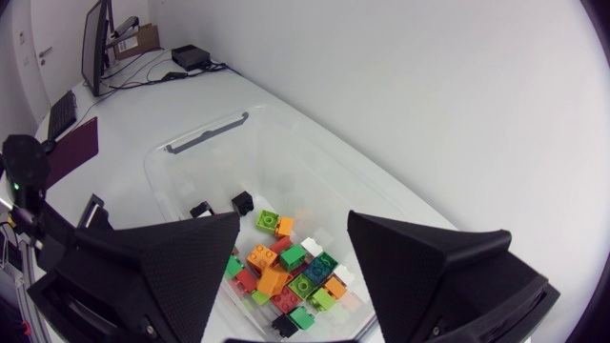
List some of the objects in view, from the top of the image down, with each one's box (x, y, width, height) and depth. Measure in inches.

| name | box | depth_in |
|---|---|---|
| cardboard box | [113, 24, 47, 36] | 56.7 |
| clear plastic bin | [145, 105, 304, 236] | 11.8 |
| green toy brick | [255, 210, 25, 24] | 13.8 |
| orange toy brick | [274, 216, 20, 21] | 12.8 |
| red toy brick | [270, 236, 23, 18] | 12.1 |
| orange toy brick | [247, 244, 30, 28] | 10.8 |
| green toy brick | [279, 245, 28, 27] | 10.6 |
| green toy brick | [226, 255, 18, 23] | 10.5 |
| orange toy brick | [256, 267, 33, 28] | 9.5 |
| red toy brick | [235, 269, 21, 24] | 10.2 |
| green toy brick | [288, 273, 27, 26] | 10.7 |
| orange toy brick | [323, 276, 24, 23] | 10.3 |
| red toy brick | [271, 287, 30, 26] | 10.0 |
| green toy brick | [308, 289, 28, 22] | 9.7 |
| green toy brick | [251, 291, 20, 15] | 9.6 |
| green toy brick | [288, 307, 27, 23] | 9.0 |

